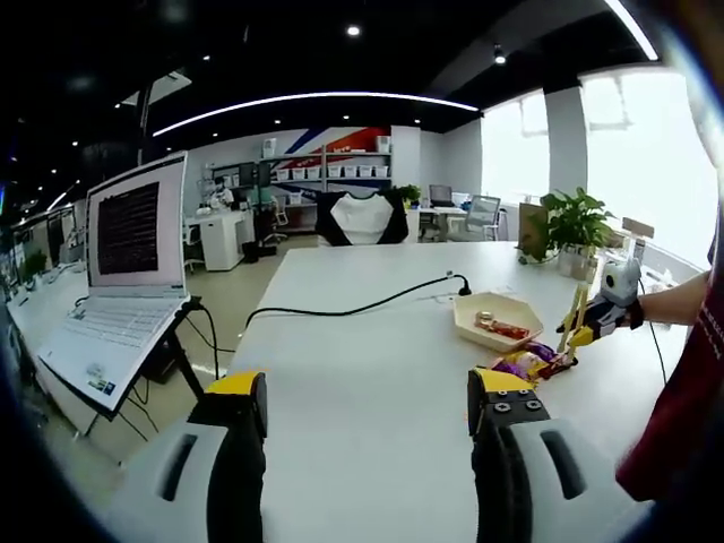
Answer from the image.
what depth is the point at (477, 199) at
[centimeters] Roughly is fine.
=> 270 cm, roughly.
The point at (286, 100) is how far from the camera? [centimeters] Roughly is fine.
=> The point at (286, 100) sits about 337 cm away.
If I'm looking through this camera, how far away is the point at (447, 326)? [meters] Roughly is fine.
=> I'd say 0.46 m.
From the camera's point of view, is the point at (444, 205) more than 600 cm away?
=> No.
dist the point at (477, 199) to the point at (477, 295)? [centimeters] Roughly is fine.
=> Somewhere around 261 cm.
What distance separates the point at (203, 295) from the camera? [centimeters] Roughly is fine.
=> I'd say 218 cm.
